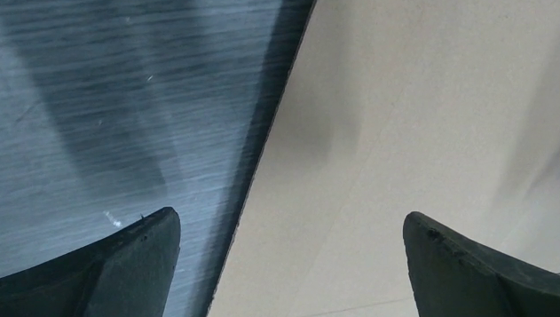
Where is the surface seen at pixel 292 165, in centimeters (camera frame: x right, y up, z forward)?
(0.6, -0.3, 17.3)

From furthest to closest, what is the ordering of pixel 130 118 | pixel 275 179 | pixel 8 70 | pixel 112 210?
1. pixel 275 179
2. pixel 112 210
3. pixel 130 118
4. pixel 8 70

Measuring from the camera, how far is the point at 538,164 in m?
0.249

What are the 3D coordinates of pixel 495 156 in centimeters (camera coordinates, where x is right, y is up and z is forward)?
(13.0, 0.1, 22.5)

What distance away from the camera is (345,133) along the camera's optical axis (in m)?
0.173

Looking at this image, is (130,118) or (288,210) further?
(288,210)

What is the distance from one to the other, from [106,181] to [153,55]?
0.053 m

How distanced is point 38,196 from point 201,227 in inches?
2.58

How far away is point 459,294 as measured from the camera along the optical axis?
0.094 meters

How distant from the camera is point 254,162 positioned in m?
0.165

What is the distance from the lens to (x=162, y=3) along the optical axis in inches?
4.57

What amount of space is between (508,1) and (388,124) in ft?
0.233

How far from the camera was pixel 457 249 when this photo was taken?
9.5 centimetres

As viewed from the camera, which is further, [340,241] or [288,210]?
[340,241]

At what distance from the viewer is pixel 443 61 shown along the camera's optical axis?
167mm

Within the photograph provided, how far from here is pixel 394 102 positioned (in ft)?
0.562

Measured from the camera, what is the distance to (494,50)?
0.568 feet

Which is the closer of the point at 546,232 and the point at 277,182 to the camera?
the point at 277,182

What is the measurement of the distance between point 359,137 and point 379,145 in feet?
0.047

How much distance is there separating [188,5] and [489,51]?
5.30 inches

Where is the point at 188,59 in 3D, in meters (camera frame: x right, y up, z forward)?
(-0.030, 0.033, 0.129)

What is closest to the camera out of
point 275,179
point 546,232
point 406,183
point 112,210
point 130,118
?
point 130,118

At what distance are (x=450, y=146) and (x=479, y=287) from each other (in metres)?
0.135
